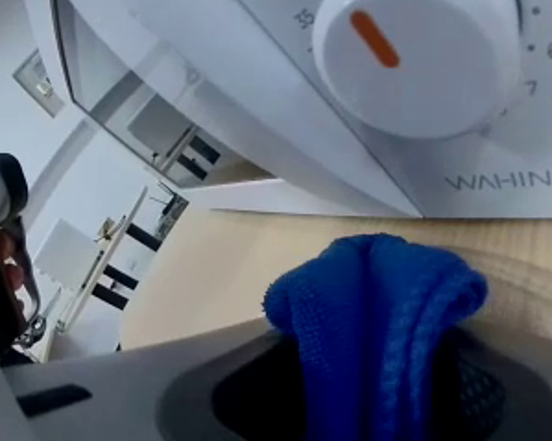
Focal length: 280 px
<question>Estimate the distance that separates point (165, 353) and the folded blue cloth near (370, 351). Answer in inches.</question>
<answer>approx. 2.4 in</answer>
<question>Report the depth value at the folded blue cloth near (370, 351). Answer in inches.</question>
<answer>approx. 3.3 in</answer>
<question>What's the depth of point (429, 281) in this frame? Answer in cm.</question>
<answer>approx. 7.8 cm</answer>
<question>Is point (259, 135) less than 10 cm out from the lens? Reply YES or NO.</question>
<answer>YES</answer>
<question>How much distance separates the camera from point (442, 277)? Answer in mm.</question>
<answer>approx. 78 mm</answer>
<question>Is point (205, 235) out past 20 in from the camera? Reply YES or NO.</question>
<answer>NO</answer>
